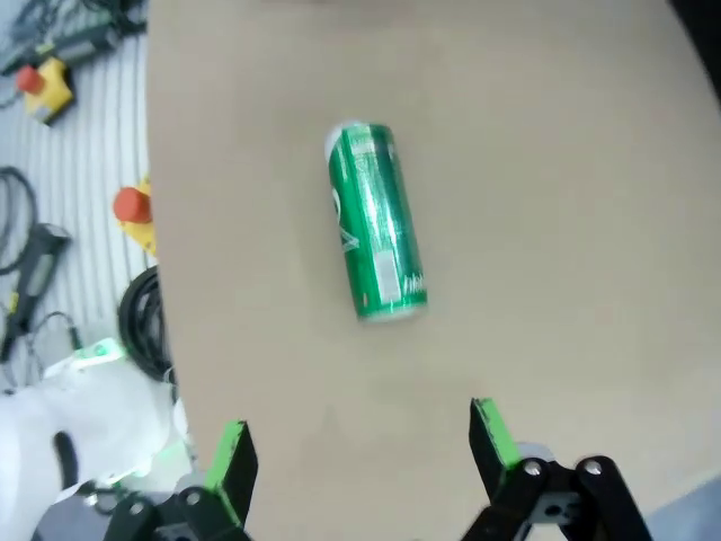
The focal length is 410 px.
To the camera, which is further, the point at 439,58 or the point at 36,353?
the point at 36,353

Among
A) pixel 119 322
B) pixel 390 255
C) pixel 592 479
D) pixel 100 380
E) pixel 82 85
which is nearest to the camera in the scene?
pixel 592 479

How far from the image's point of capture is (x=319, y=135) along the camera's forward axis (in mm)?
320

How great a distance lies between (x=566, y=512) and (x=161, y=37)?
1.589 ft

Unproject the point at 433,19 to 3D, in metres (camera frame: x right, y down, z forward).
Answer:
(0.063, -0.238, 0.316)

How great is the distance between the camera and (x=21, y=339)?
1.506ft

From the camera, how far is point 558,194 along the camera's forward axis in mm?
306

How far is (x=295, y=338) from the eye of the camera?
0.318 meters

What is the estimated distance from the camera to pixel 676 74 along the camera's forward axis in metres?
0.297

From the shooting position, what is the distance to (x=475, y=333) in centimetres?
30.9

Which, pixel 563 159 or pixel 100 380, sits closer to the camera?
pixel 563 159

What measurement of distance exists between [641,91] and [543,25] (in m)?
0.116

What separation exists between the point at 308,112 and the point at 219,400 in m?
0.256

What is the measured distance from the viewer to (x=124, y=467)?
0.372m

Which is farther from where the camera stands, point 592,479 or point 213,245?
point 213,245

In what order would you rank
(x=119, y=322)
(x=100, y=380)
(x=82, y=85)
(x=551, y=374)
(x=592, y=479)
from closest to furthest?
(x=592, y=479) → (x=551, y=374) → (x=100, y=380) → (x=119, y=322) → (x=82, y=85)

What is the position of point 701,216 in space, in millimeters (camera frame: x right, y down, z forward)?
(327, -60, 293)

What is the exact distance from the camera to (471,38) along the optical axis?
1.028 ft

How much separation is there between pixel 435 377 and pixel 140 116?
0.507 meters

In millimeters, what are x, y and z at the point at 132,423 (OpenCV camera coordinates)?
(-264, 164, 389)

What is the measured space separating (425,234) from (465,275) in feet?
0.147

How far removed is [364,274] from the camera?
26.8 centimetres

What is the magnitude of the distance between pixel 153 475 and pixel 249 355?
0.286 m
